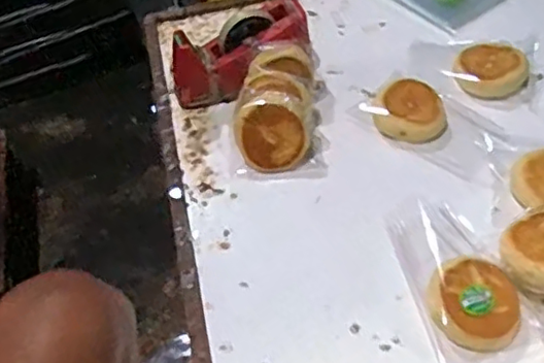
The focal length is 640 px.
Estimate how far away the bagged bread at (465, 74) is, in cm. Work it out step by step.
Endpoints: (408, 54), (536, 48)
True size ≈ 19.2 cm
Size in the image = √((536 − 408)² + (54 − 48)²) = 128 px
Distance = focal length × true size / size in the image = 640 × 19.2 / 128 = 96.0 cm
